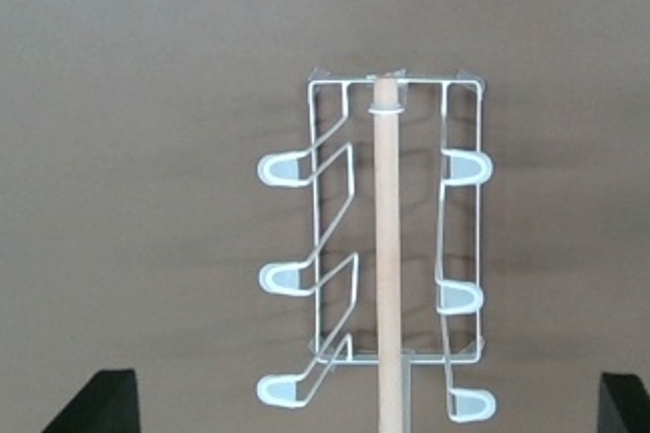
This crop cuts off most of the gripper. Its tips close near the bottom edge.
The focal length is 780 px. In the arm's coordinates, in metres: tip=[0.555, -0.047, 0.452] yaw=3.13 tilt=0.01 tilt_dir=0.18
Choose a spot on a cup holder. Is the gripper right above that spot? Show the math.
Cup holder: pixel (381, 268)
Going straight down, the gripper lands at: (411, 152)
Offset right in the picture: about -0.014 m
Offset up in the picture: about -0.045 m
Picture right, in the arm's axes = (cos(yaw), sin(yaw)) = (cos(3.13), sin(3.13)) = (-1.000, 0.012)
Picture up, in the arm's axes = (-sin(yaw), cos(yaw)) = (-0.012, -1.000)
Move = offset right * picture right + offset up * picture up = -0.014 * (-1.000, 0.012) + (-0.045) * (-0.012, -1.000) = (0.015, 0.045) m
New position = tip + move = (0.555, -0.047) + (0.015, 0.045) = (0.570, -0.002) m
Distance to move = sqrt(0.015^2 + 0.045^2) = 0.047 m
Lined up (within 0.02 m)? 0.047 >= 0.02, so no
